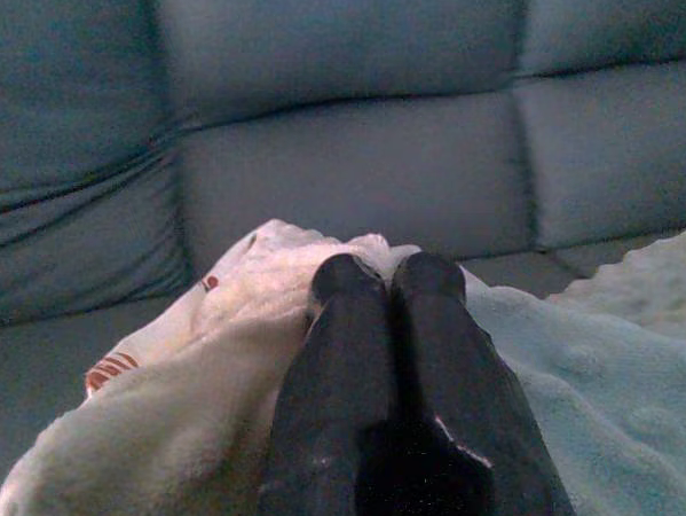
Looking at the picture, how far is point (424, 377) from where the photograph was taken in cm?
6.2

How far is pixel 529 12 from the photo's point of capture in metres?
0.665

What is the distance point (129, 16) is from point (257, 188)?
268mm

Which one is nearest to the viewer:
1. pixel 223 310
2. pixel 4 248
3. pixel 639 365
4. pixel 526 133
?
pixel 639 365

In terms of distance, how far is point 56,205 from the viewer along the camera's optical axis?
603mm

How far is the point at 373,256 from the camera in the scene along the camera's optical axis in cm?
10.2

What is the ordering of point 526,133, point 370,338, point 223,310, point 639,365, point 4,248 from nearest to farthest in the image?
point 370,338
point 639,365
point 223,310
point 4,248
point 526,133

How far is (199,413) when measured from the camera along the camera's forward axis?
68 mm

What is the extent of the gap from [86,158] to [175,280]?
196 mm

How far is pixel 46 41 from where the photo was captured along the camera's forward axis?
21.73 inches

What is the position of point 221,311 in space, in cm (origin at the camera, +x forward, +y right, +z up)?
(12.2, -3.1, -1.4)

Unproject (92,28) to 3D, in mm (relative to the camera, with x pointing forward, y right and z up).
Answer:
(572, -309, 283)

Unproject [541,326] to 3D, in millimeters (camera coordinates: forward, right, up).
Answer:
(111, 48, -17)

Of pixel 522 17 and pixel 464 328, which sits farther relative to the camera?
pixel 522 17

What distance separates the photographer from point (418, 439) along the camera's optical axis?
59 millimetres

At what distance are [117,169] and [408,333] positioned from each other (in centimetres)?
65.7

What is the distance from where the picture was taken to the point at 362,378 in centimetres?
6.0

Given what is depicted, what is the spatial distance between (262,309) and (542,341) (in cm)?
6.4

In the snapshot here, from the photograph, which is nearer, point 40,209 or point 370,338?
point 370,338

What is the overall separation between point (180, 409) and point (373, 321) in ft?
0.100

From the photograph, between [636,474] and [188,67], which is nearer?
[636,474]

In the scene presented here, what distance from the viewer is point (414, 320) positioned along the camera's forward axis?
73 mm

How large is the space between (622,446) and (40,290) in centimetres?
67.9
